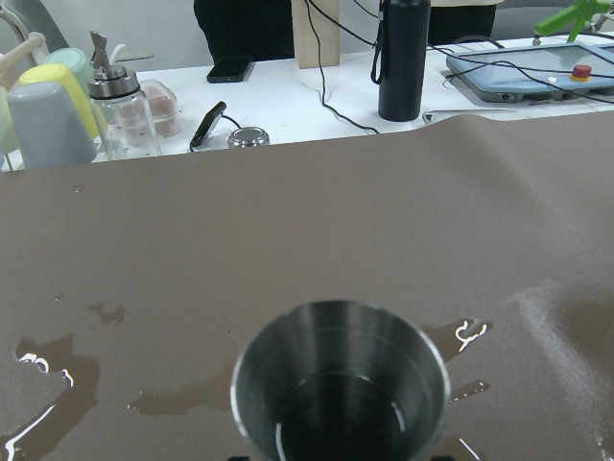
* **camera range to pixel x=447, y=104:** 80.1 centimetres
* **pixel x=114, y=366 camera depth:** 24.5 centimetres
* **depth of pixel x=566, y=405:** 21.4 centimetres
* **pixel x=264, y=98 camera distance:** 86.8 centimetres
* **depth to pixel x=56, y=292:** 29.6 centimetres
* **distance camera to pixel x=347, y=130:** 73.1 centimetres
* **pixel x=271, y=124 camera range:** 76.4 centimetres
